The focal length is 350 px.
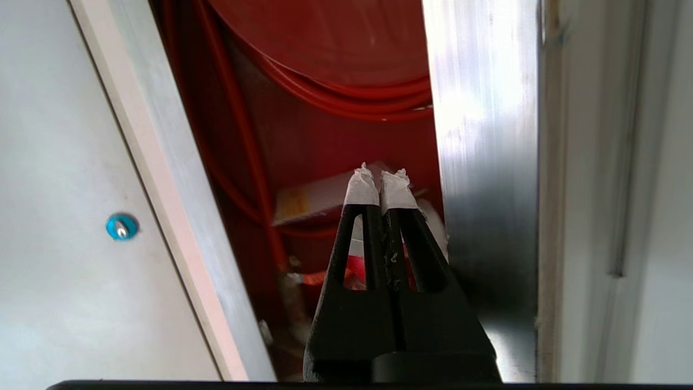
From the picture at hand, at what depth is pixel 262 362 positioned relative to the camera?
1.683ft

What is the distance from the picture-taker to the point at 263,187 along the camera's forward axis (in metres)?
0.554

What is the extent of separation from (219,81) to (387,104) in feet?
0.792

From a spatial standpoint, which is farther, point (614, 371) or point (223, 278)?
point (614, 371)

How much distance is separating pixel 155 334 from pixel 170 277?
129mm

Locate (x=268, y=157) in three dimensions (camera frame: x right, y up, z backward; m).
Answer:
(-0.136, 0.067, -0.597)

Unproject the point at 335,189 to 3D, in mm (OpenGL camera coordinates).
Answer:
(-22, 13, -564)

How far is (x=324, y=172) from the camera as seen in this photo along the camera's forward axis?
0.625m

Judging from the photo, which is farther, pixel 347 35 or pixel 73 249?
pixel 73 249

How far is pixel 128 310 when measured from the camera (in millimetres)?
666

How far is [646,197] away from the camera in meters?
0.556

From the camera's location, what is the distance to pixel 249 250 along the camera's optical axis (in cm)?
56.4

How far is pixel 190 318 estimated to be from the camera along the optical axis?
2.281 ft

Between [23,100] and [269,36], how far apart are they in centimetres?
42.5

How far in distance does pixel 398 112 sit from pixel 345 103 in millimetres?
85

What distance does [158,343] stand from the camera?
699mm

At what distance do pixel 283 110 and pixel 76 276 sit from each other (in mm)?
478

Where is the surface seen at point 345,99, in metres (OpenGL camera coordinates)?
(-0.006, 0.145, -0.529)

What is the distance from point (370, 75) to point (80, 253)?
586mm

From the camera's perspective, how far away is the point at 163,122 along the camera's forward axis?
390 millimetres
